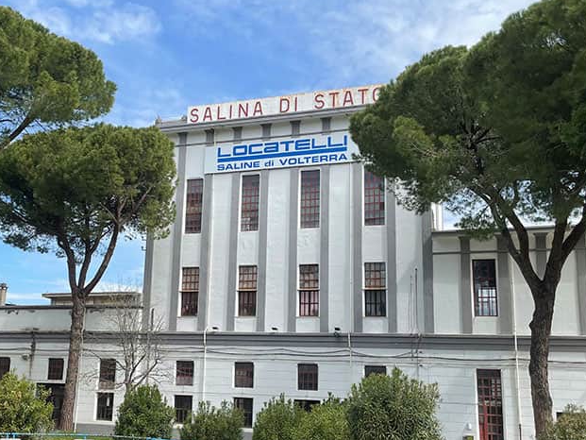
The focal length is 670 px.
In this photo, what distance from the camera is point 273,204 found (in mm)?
27625

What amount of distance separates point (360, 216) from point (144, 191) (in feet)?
28.0

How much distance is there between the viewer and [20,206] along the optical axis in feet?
85.7

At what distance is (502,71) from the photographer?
16340mm

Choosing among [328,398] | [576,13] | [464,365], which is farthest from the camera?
[464,365]

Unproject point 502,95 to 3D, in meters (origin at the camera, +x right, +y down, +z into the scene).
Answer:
(4.76, -2.82, 16.07)

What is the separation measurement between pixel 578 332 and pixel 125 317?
657 inches

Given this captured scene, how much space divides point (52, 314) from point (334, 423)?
1701 cm

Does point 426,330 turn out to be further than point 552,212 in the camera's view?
Yes

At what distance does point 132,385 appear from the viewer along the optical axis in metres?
24.4

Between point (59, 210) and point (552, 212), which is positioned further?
point (59, 210)

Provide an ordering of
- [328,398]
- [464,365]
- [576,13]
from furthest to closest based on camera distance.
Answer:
[464,365] > [328,398] > [576,13]

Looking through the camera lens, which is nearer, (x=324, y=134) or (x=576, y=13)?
(x=576, y=13)

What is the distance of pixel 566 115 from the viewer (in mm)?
15061

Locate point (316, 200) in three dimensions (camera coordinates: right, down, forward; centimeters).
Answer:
(92, -76, 2726)

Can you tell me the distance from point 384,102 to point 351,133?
71.2 inches

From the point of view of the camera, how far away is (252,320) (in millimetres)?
26752

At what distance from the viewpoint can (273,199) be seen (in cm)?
2767

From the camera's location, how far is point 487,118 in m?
18.5

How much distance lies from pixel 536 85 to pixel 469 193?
551cm

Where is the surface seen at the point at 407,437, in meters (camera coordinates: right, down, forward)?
(2.40, 4.61, 14.26)

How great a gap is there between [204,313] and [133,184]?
5.97m

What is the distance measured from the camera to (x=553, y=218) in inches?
712
